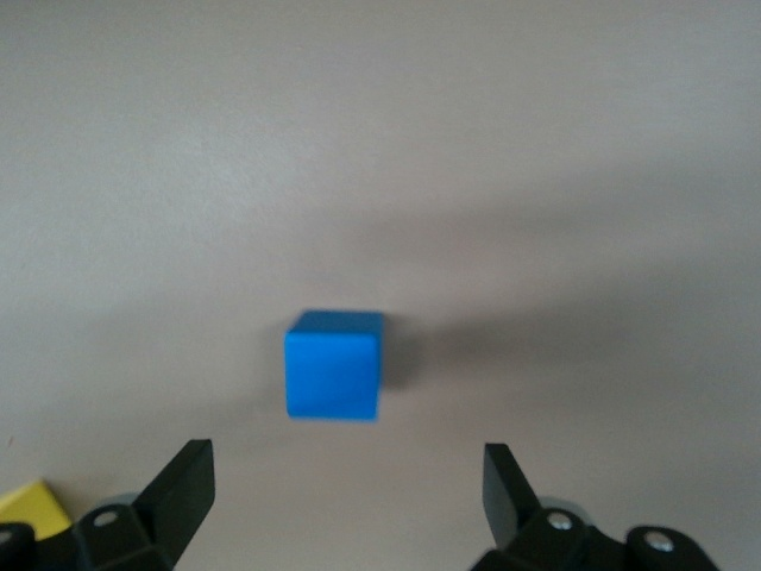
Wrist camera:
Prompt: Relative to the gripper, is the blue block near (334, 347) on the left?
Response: yes

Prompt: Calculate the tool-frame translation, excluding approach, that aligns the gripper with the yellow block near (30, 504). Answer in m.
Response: 0.235 meters left; 0.110 meters down

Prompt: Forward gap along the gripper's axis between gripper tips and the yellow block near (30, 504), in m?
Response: 0.146 meters

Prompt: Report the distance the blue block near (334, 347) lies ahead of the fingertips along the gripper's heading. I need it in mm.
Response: 84 millimeters

